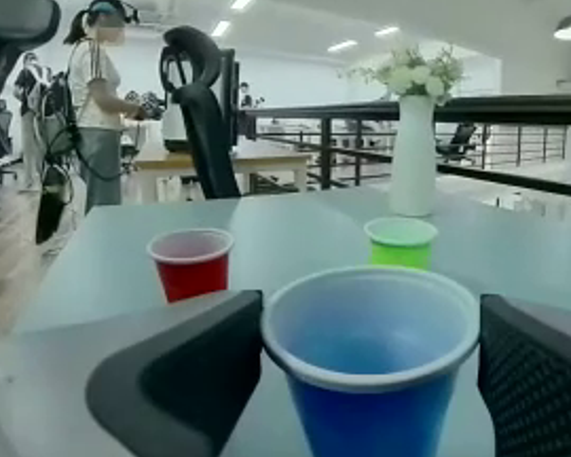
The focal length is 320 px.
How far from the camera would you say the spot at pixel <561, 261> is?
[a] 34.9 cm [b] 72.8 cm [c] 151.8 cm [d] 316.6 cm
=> a
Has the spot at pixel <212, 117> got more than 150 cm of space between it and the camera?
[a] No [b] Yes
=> a
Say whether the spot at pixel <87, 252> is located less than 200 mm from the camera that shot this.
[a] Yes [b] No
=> b
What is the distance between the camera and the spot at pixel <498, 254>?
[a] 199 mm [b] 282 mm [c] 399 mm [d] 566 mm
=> c
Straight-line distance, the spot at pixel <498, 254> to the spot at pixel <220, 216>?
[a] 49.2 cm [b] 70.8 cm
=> a
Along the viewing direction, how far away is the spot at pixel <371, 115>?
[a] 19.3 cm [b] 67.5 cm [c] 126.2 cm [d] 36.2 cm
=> c
